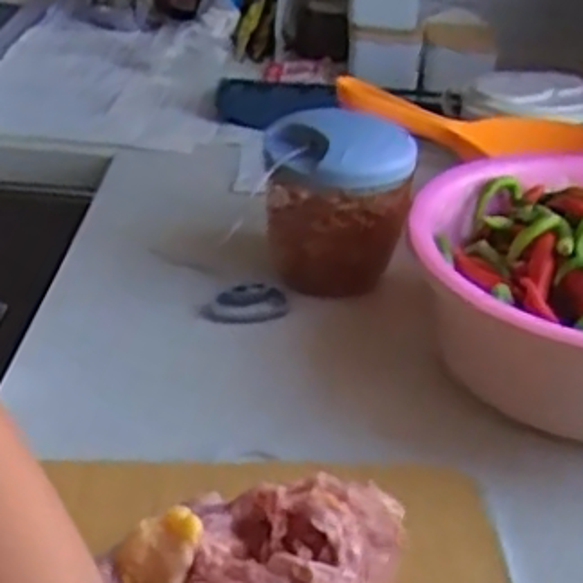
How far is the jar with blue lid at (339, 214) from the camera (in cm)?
86.7
